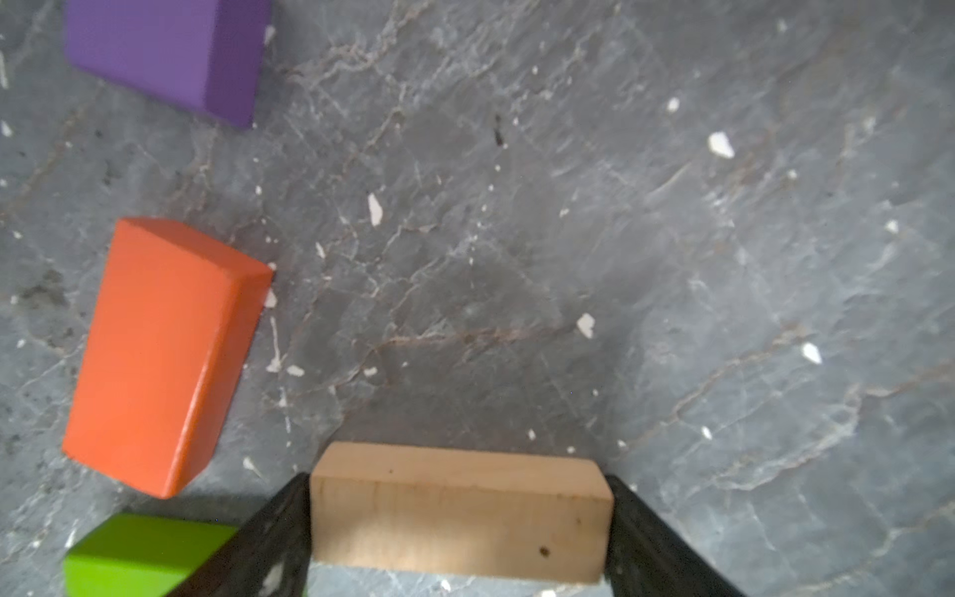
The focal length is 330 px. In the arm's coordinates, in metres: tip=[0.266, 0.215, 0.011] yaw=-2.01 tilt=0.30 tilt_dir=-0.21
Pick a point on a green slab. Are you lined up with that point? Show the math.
Green slab: pixel (137, 554)
Spot straight below the gripper: (453, 490)
Offset right in the picture ~ -0.087 m
Offset up in the picture ~ -0.014 m
Picture right, in the arm's axes = (cos(yaw), sin(yaw)) = (cos(-2.01), sin(-2.01)) = (-0.425, -0.905)
Picture up, in the arm's axes = (-sin(yaw), cos(yaw)) = (0.905, -0.425)
Move = offset right * picture right + offset up * picture up = -0.087 * (-0.425, -0.905) + (-0.014) * (0.905, -0.425) = (0.024, 0.085) m
New position = tip + move = (0.266, 0.215) + (0.024, 0.085) = (0.290, 0.300) m
Length of the move = sqrt(0.024**2 + 0.085**2) = 0.088 m
Lined up (within 0.02 m)? 0.088 >= 0.02, so no
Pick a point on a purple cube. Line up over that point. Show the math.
Purple cube: pixel (177, 48)
Spot straight below the gripper: (453, 490)
Offset right in the picture ~ -0.053 m
Offset up in the picture ~ 0.101 m
Picture right, in the arm's axes = (cos(yaw), sin(yaw)) = (cos(-2.01), sin(-2.01)) = (-0.425, -0.905)
Picture up, in the arm's axes = (-sin(yaw), cos(yaw)) = (0.905, -0.425)
Move = offset right * picture right + offset up * picture up = -0.053 * (-0.425, -0.905) + 0.101 * (0.905, -0.425) = (0.114, 0.005) m
New position = tip + move = (0.266, 0.215) + (0.114, 0.005) = (0.380, 0.220) m
Length of the move = sqrt(0.114**2 + 0.005**2) = 0.114 m
Lined up before moving (within 0.02 m)? 0.114 >= 0.02, so no
